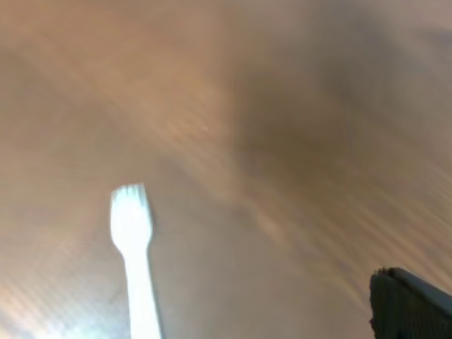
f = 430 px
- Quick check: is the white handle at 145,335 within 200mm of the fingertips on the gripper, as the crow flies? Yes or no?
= no
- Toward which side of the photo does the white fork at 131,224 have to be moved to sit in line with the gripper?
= right
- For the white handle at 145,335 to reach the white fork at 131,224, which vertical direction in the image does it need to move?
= up
